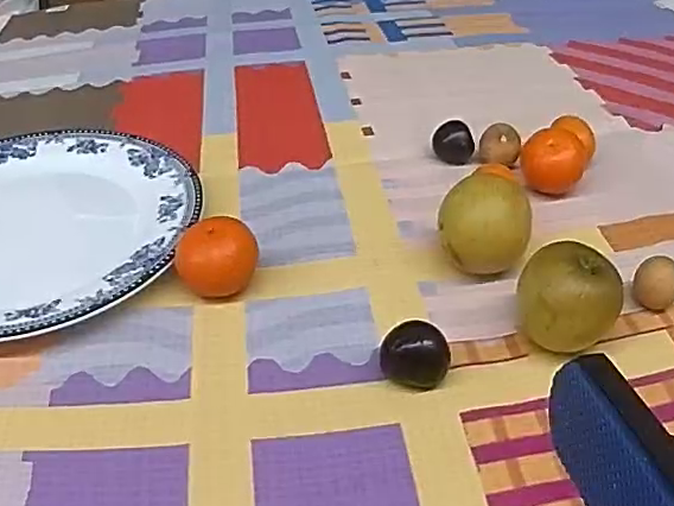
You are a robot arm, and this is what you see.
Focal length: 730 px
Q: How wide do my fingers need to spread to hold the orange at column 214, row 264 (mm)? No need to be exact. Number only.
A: 40
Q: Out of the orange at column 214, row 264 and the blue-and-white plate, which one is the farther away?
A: blue-and-white plate
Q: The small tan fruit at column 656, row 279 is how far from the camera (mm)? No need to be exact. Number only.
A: 305
